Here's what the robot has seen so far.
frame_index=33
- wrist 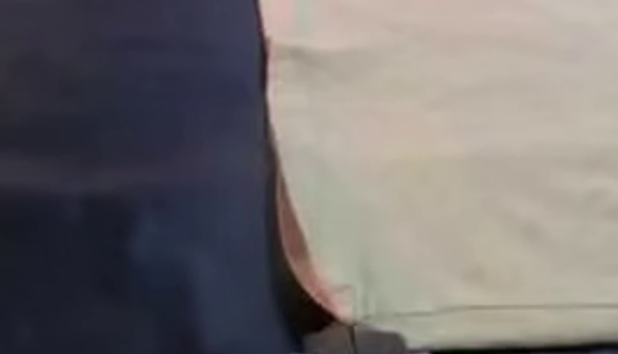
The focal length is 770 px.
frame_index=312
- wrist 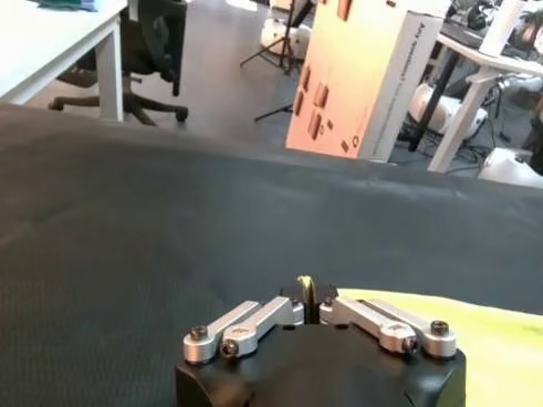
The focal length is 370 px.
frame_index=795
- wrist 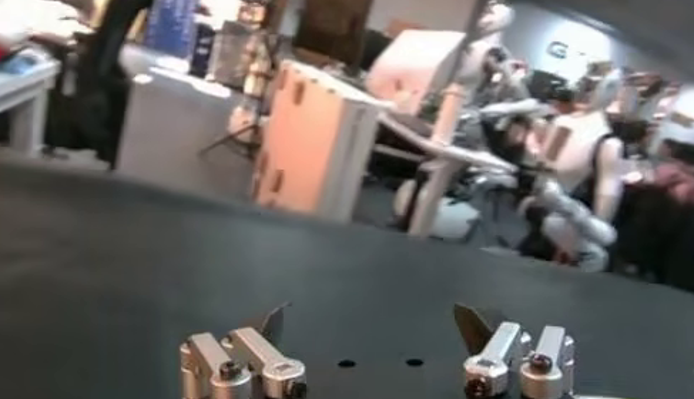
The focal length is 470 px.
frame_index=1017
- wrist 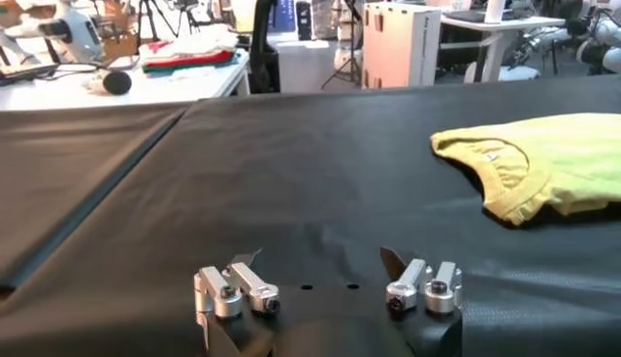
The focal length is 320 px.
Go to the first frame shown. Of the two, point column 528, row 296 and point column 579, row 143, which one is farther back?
point column 579, row 143
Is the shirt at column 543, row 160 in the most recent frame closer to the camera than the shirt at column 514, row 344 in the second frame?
no
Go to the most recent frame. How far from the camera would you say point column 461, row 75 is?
about 352.7 centimeters
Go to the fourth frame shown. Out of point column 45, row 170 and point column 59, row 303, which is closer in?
point column 59, row 303
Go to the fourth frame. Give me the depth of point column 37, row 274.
about 28.8 centimeters
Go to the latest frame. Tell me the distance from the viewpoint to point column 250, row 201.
about 37.1 centimeters
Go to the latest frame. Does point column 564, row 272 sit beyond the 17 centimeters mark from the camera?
yes
